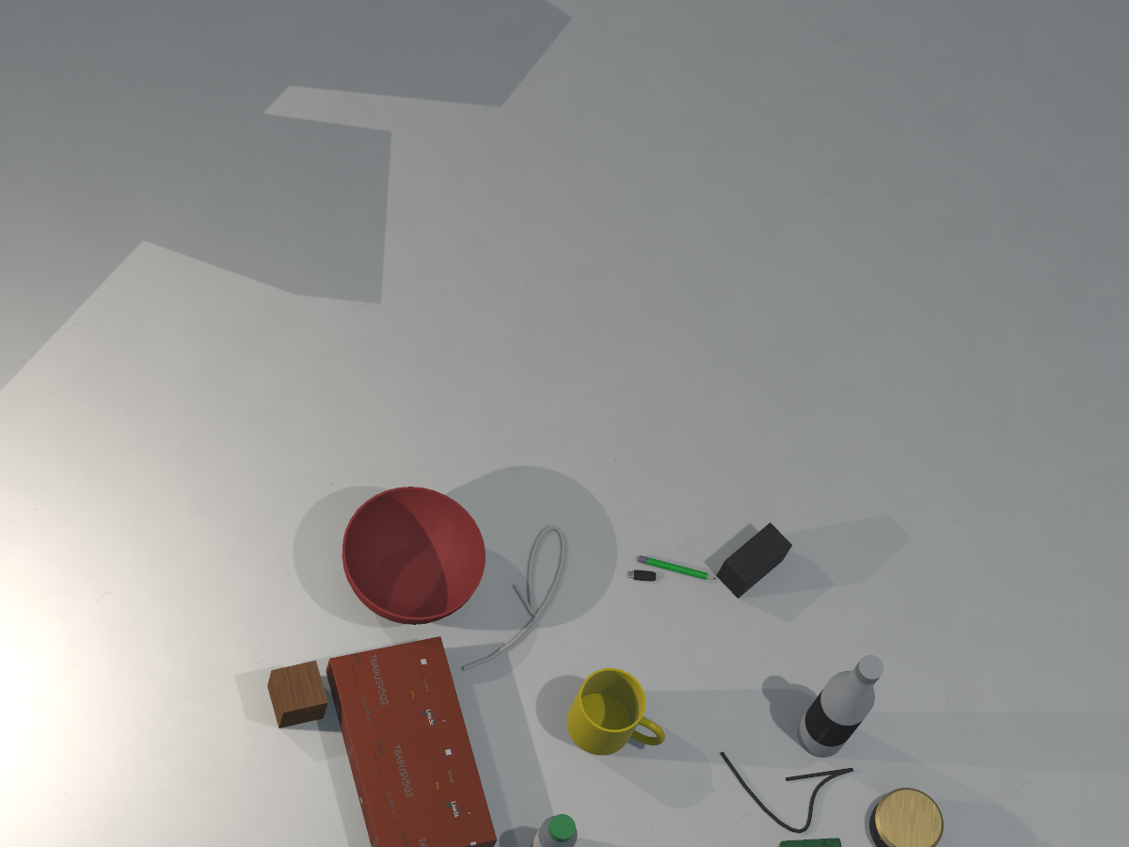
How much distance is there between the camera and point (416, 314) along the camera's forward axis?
12.464ft

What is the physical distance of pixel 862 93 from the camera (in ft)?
13.343

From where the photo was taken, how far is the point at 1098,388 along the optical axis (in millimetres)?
3932

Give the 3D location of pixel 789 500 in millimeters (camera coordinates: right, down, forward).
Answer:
(285, 97, 3780)

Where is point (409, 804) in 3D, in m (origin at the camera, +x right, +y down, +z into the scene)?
(-0.180, 0.442, 3.471)

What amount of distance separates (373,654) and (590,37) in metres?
0.967

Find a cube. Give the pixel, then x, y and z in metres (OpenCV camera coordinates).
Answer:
(297,694), at (-0.312, 0.316, 3.494)

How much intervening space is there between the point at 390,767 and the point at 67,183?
34.60 inches

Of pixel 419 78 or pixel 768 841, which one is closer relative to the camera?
pixel 768 841

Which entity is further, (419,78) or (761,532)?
(419,78)

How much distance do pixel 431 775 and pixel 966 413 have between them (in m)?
0.889

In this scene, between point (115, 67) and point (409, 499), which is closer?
point (409, 499)

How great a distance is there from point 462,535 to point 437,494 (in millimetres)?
62

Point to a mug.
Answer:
(610, 713)

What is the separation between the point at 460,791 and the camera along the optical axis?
3489 millimetres

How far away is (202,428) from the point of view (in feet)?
12.067

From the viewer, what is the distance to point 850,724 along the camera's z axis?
11.584ft

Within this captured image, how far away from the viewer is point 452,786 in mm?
3490

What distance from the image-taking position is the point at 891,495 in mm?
3809
